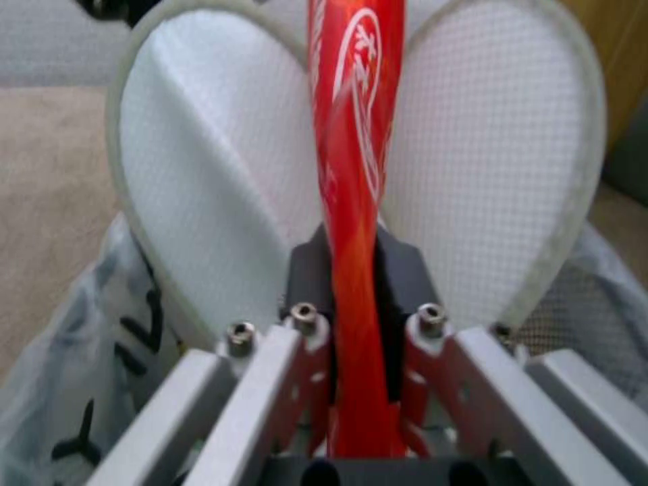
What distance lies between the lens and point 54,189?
64.3 cm

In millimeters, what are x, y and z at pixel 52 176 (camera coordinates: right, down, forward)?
(-556, -104, 664)

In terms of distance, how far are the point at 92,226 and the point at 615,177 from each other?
1244 millimetres

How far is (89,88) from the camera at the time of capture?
903mm

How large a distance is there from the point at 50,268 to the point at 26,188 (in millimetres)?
203

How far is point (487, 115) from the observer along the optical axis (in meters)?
0.15

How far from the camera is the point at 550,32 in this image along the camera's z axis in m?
0.13

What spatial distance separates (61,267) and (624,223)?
1.16 metres

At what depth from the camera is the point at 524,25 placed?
0.14 m

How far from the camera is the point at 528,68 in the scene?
0.452 feet

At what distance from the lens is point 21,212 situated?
0.59 meters

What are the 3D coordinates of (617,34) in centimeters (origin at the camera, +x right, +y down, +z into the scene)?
(59.9, -32.3, 66.7)

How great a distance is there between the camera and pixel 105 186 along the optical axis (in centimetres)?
65.9

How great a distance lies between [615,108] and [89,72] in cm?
138.2

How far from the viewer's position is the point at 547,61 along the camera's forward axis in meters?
0.13

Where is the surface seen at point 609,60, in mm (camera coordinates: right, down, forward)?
(608, -295, 695)
